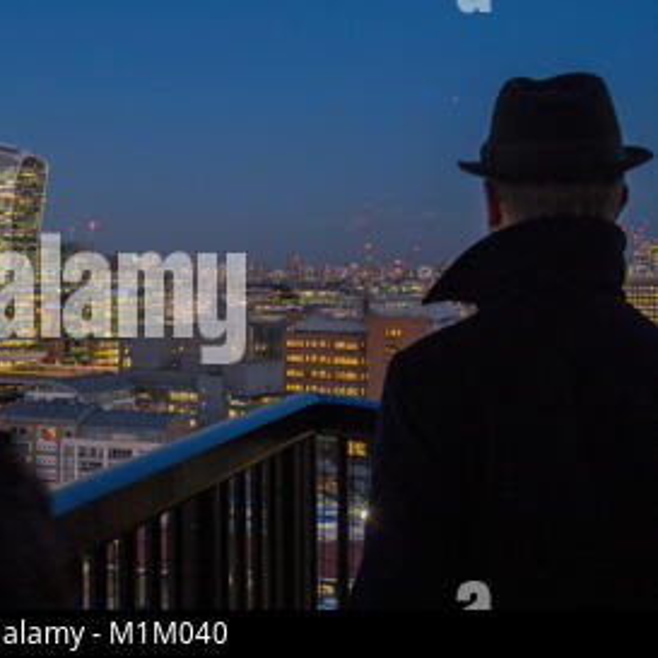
Question: Distance from camera: which is greater, the metal railing at x=227, y=514 or the fedora hat?
Answer: metal railing

Question: Depth to the coat collar, please. Report lengths in m.
Answer: 2.22

Question: Report the point-to-point distance between the metal railing at x=227, y=514 and the coat collar at x=536, y=261. Report lengths in m.
Answer: 1.09

